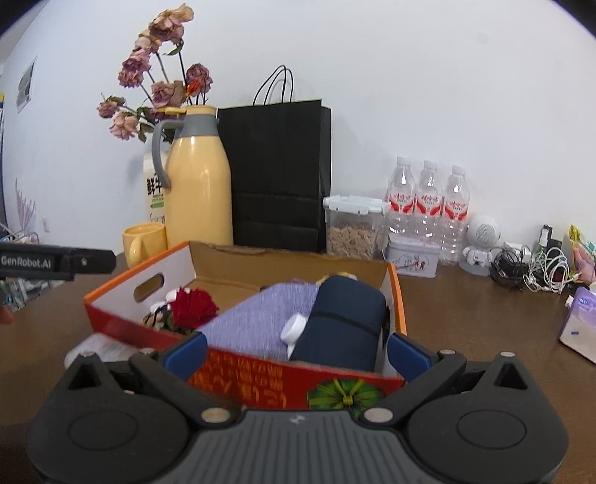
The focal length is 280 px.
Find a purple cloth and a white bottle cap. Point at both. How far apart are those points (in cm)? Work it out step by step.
Purple cloth: pixel (249, 328), depth ≈ 24.3 cm
White bottle cap: pixel (294, 326), depth ≈ 24.3 cm
Difference in the image plane ≈ 4.1 cm
Depth difference = 24.3 - 24.3 = 0.0 cm
Straight-line distance = sqrt(difference in the image plane^2 + depth difference^2) = sqrt(4.1^2 + 0.0^2) = 4.1 cm
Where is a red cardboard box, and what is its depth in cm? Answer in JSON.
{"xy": [232, 274], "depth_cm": 44.2}
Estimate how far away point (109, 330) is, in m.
0.23
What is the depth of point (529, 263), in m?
0.48
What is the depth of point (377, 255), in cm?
54.5
